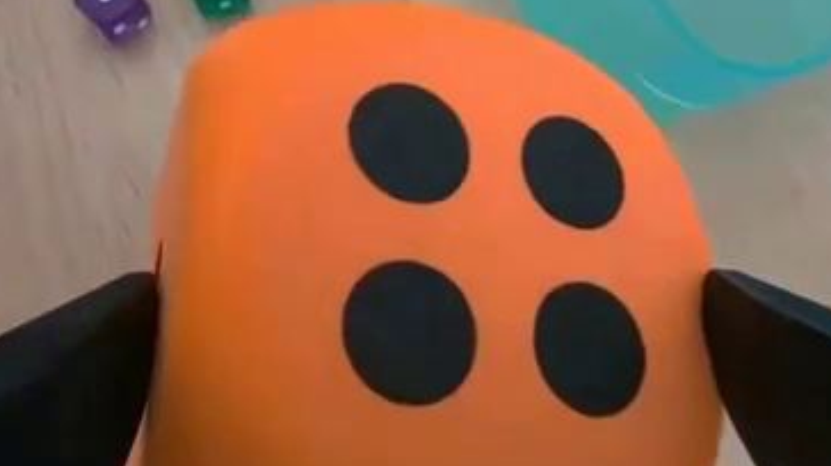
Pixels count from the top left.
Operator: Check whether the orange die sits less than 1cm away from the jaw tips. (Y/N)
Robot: N
